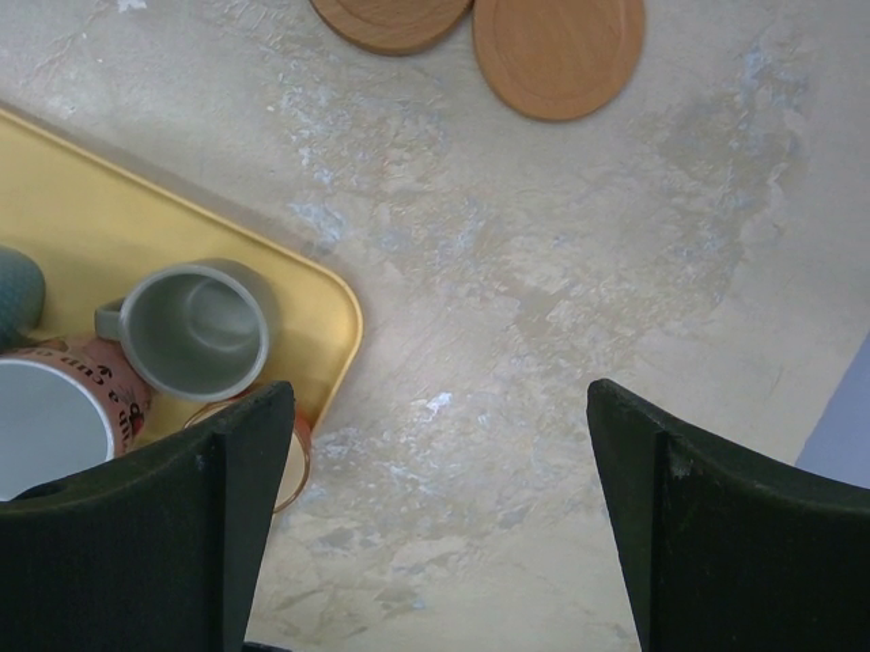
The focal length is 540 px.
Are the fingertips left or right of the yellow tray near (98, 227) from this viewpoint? right
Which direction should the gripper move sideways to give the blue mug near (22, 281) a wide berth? right
